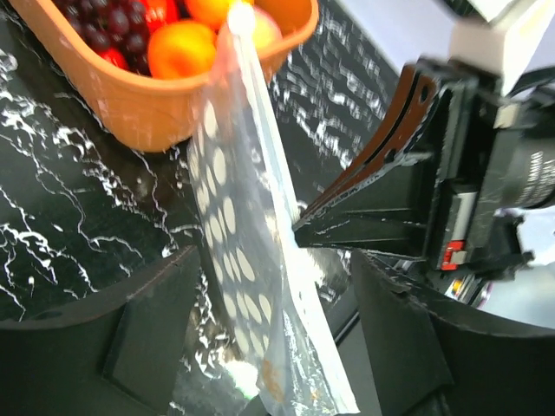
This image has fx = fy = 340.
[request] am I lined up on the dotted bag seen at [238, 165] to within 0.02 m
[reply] no
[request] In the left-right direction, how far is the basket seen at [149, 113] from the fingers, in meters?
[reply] 0.126 m to the left, approximately.
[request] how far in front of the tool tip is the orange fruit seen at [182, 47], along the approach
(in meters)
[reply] 0.264 m forward.
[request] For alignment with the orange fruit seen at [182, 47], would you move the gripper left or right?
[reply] My answer: left.
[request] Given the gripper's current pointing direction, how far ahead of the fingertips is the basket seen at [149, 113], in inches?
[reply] The basket seen at [149, 113] is 8.0 in ahead.
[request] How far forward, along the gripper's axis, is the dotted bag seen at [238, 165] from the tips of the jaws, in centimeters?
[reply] 10.3 cm forward.
